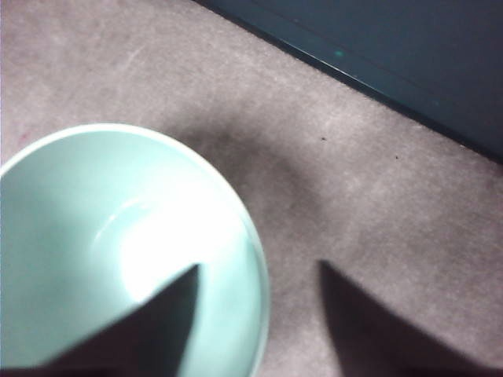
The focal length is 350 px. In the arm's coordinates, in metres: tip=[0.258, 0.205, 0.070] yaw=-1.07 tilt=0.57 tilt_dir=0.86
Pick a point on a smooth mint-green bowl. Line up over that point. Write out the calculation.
Smooth mint-green bowl: pixel (112, 207)
Going straight down, the gripper lands at: (260, 272)
Offset right in the image ≈ -0.076 m
Offset up in the image ≈ 0.026 m
Image right, in the arm's axes = (cos(yaw), sin(yaw)) = (cos(-1.07), sin(-1.07)) = (0.480, -0.877)
Image up, in the arm's axes = (-sin(yaw), cos(yaw)) = (0.877, 0.480)
Move = offset right * image right + offset up * image up = -0.076 * (0.480, -0.877) + 0.026 * (0.877, 0.480) = (-0.014, 0.079) m
Goal = tip + move = (0.258, 0.205) + (-0.014, 0.079) = (0.244, 0.284) m
Length of the move = sqrt((-0.014)^2 + 0.079^2) = 0.080 m
Lined up before the move (within 0.02 m)? 0.080 >= 0.02, so no
